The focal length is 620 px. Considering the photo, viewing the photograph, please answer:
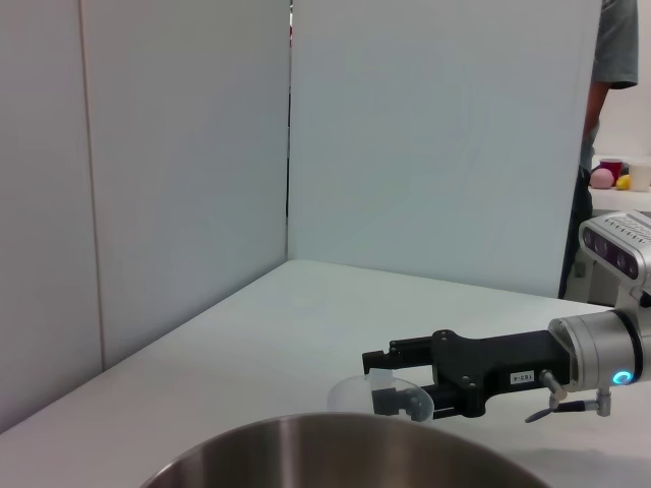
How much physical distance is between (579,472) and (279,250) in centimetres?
55.7

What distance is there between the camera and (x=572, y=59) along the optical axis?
29.51 inches

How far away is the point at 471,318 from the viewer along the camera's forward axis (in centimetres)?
74.6

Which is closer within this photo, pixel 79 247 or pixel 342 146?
pixel 79 247

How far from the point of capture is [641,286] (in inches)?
15.66

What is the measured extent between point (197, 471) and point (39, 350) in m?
0.28

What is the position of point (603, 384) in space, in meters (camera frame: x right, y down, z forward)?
(0.195, 0.095, 0.428)

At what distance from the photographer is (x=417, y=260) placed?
0.89m

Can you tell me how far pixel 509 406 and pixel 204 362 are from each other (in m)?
0.29

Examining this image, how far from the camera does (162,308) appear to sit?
681 mm

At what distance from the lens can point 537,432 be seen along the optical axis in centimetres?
51.5

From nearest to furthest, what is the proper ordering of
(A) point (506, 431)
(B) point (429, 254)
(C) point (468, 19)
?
(A) point (506, 431), (C) point (468, 19), (B) point (429, 254)

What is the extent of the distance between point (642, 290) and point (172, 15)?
491mm

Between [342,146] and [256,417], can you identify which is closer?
[256,417]

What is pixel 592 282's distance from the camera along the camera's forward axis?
171.7cm

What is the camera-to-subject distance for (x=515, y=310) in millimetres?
775

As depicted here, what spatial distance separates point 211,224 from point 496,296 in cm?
38.4

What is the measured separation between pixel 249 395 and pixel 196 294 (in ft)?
0.70

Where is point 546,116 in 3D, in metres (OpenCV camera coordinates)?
(0.283, -0.162, 0.776)

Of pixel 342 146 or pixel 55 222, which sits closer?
pixel 55 222

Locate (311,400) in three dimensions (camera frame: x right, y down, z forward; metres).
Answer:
(-0.006, 0.138, 0.556)

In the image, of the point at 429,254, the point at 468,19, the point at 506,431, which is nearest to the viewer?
the point at 506,431

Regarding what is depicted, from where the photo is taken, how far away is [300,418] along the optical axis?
1.134 ft
